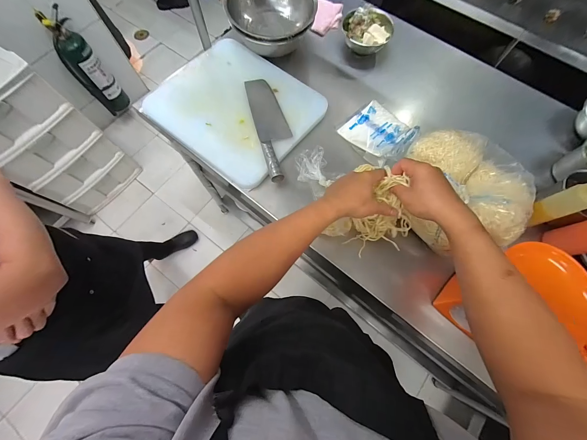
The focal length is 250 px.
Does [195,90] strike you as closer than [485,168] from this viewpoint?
No

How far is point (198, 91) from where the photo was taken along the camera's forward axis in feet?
2.21

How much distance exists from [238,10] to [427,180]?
2.419ft

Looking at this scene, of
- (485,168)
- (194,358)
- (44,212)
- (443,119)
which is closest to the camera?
(194,358)

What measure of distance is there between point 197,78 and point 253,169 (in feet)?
1.08

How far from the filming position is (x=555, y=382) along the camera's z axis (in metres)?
0.26

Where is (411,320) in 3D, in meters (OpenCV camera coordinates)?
(0.270, 0.231, 0.572)

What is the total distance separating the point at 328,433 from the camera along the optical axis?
22.2 centimetres

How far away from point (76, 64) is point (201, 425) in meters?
1.84

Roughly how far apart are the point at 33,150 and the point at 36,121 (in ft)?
0.42

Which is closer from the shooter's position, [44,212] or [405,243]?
[405,243]

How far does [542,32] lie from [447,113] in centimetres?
84.8

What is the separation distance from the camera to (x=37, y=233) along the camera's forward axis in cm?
43.2

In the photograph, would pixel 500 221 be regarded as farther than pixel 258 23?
No

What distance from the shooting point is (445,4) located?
1.33m

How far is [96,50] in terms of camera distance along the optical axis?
1.38m

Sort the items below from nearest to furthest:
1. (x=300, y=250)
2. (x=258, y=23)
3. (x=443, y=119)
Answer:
1. (x=300, y=250)
2. (x=258, y=23)
3. (x=443, y=119)

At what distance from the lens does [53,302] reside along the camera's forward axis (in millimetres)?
438

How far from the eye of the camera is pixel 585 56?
1199 millimetres

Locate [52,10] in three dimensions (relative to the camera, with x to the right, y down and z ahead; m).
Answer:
(-1.173, -1.021, 1.210)

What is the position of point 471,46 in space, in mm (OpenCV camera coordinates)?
(1320, -1290, 1845)

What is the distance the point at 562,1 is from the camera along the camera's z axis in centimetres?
108.4

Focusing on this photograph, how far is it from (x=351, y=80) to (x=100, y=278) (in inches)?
34.45
